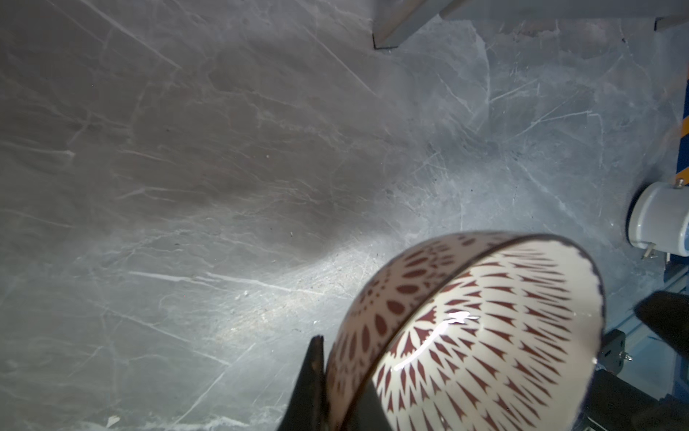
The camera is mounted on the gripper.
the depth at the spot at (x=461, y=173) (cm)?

Depth: 22.4 cm.

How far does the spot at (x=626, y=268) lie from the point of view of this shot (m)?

The spot at (x=626, y=268) sits about 0.371 m away.

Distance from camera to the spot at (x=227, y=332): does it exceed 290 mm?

No

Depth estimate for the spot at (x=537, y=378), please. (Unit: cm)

Maybe 11.2 cm.

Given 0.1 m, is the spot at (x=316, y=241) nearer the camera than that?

No

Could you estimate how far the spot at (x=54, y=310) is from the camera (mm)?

The camera is 130 mm from the spot at (x=54, y=310).

